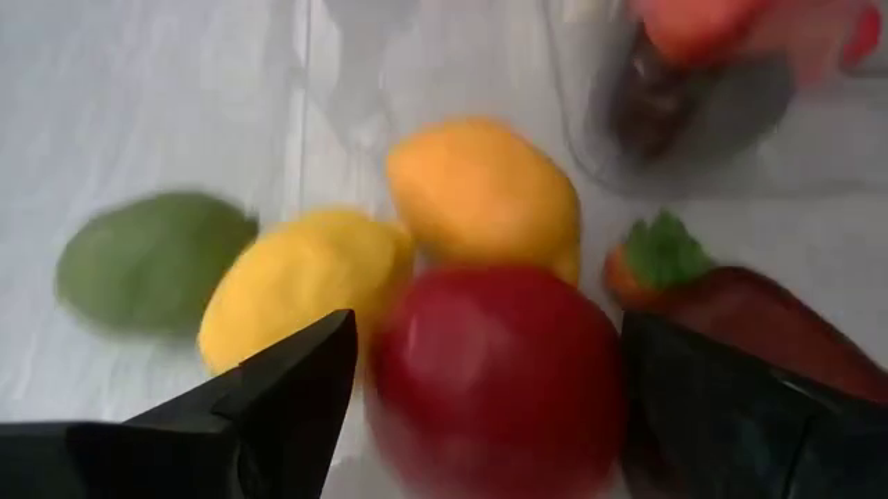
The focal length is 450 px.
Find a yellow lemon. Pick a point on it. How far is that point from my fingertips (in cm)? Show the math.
Where the fingertips would meet: pixel (490, 332), depth ~ 11.0 cm
Yellow lemon: pixel (330, 264), depth ~ 11.9 cm
Ahead = object depth - fingertip depth = 11.9 - 11.0 = 0.9 cm
Right of the fingertips ~ -4.1 cm
Down from the fingertips ~ -1.6 cm
Distance = sqrt(ahead**2 + right**2 + down**2) = sqrt(0.9**2 + (-4.1)**2 + (-1.6)**2) = 4.5 cm
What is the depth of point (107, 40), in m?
0.213
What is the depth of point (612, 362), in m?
0.101
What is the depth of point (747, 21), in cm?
10.9
